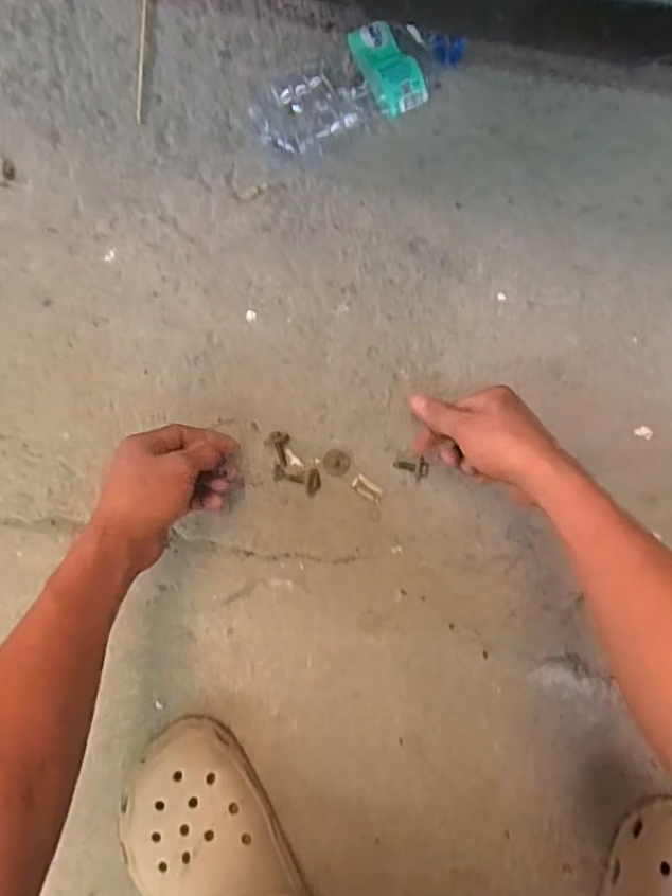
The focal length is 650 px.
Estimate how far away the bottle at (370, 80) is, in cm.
61.3
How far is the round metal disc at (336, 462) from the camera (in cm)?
58.2
